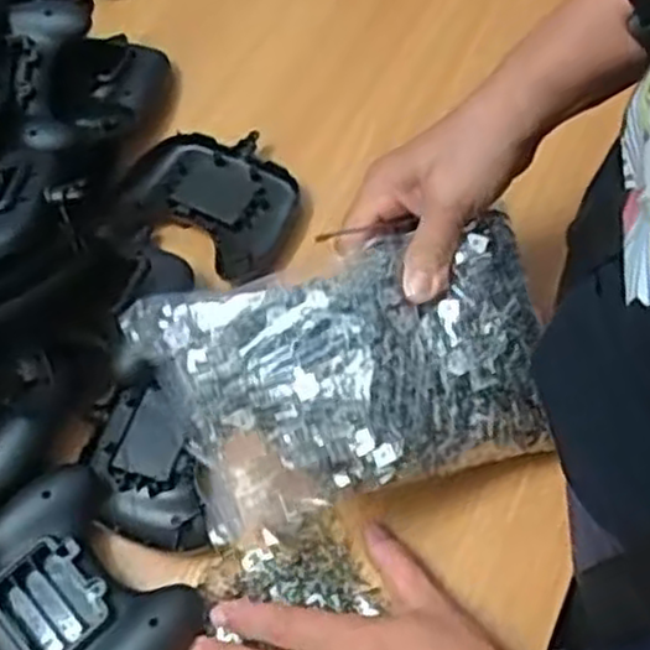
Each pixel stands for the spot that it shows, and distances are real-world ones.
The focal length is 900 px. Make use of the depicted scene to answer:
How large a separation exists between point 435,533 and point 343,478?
0.083 metres

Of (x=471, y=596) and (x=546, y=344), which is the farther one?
(x=471, y=596)

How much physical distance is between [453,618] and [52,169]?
0.353 metres

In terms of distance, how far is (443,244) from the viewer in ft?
1.482

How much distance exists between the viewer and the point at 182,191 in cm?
61.8

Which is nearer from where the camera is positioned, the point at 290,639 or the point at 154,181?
the point at 290,639

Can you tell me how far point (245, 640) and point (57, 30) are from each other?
16.71 inches

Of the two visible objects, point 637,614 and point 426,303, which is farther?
point 426,303

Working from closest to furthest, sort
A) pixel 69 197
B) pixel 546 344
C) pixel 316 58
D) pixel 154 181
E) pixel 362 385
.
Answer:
pixel 546 344 → pixel 362 385 → pixel 69 197 → pixel 154 181 → pixel 316 58

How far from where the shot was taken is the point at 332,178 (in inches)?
24.09

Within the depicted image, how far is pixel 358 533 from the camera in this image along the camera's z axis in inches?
19.68

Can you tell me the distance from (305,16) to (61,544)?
0.455m

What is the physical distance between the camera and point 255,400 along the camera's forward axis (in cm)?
44.5

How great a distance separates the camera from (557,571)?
19.01 inches

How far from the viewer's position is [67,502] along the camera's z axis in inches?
19.22

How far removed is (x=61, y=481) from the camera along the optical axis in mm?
496

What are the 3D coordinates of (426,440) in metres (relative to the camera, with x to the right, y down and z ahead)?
(0.051, 0.058, 0.452)

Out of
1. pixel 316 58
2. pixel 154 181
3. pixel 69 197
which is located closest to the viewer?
pixel 69 197

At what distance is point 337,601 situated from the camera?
1.572ft

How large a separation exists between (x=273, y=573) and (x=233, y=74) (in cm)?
38.5

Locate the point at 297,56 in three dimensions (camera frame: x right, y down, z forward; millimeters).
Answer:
(-21, -211, 699)

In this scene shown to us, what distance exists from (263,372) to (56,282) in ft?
0.477

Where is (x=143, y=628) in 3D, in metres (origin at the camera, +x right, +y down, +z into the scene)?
(-0.090, 0.151, 0.459)
